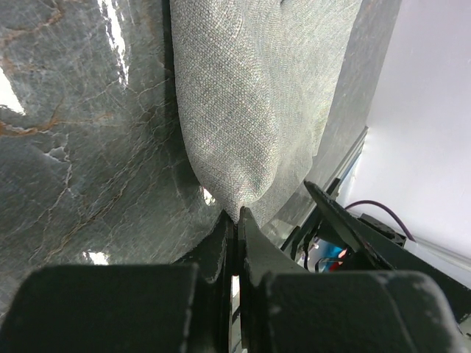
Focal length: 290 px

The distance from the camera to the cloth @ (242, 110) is 14 cm.
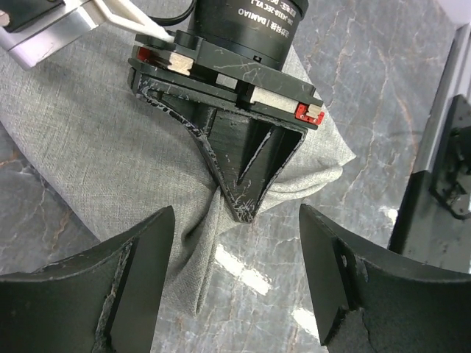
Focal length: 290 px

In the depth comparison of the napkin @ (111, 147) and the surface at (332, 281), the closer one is the surface at (332, 281).
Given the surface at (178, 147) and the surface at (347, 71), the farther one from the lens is the surface at (347, 71).
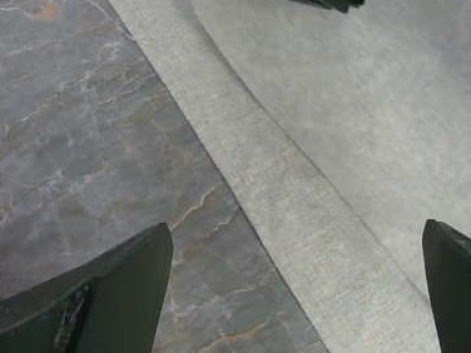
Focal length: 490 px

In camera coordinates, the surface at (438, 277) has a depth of 13 cm.
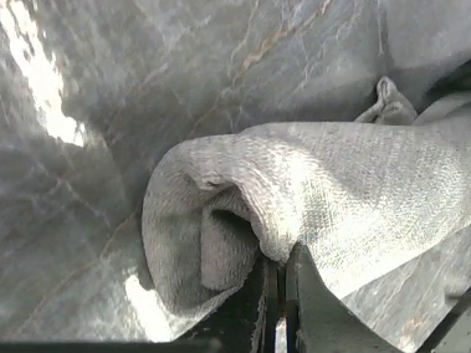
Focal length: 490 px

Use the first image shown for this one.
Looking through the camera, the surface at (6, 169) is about 9 cm away.
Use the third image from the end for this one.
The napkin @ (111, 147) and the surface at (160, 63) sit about 9 cm from each other.
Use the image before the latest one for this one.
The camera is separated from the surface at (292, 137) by 37 cm.
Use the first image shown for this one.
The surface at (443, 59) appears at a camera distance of 54 cm.
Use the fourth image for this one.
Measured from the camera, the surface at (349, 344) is 7 cm away.
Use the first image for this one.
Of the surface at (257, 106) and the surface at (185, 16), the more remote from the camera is the surface at (257, 106).
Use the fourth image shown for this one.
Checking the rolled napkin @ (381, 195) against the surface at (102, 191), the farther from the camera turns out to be the rolled napkin @ (381, 195).
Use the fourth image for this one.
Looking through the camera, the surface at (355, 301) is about 24 cm away.
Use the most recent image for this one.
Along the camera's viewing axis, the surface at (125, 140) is 13 cm out.
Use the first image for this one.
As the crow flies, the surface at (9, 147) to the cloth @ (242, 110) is 9 cm.
